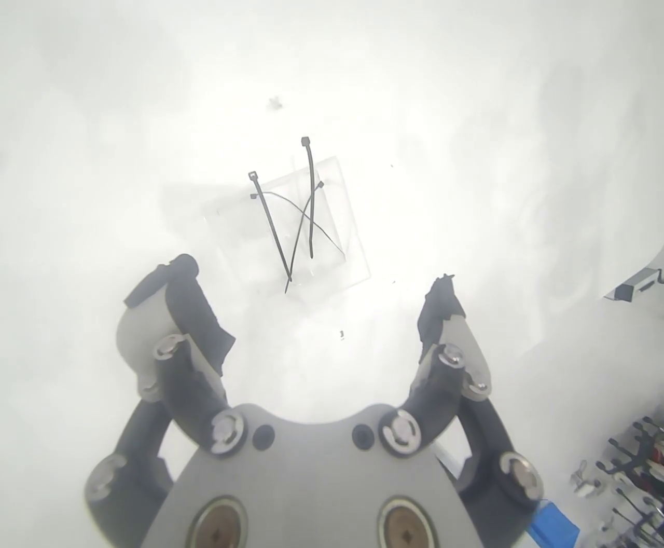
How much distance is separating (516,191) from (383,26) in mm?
209

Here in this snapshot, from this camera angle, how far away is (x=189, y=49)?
5.86 inches

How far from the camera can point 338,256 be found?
0.714 ft

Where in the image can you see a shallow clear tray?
(343, 208)

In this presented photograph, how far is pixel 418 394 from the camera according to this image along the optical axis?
0.237 ft

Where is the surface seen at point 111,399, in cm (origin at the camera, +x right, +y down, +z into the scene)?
(-17.6, 10.8, 19.7)

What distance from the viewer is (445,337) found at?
0.089 meters

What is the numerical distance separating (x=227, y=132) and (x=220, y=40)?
53 mm

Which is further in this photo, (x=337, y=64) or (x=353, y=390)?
(x=353, y=390)

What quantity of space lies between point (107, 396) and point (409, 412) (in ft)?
0.821

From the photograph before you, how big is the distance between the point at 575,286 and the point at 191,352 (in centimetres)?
48.1

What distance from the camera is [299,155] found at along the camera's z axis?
0.604 feet

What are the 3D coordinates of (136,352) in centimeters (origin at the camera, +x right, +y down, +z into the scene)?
(-6.2, 2.7, 7.9)

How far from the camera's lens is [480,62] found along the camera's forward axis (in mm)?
203

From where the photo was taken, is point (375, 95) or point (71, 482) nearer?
point (375, 95)

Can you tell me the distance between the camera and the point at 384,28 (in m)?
0.176

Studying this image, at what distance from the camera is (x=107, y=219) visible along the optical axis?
0.162 meters

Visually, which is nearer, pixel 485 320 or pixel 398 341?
pixel 398 341
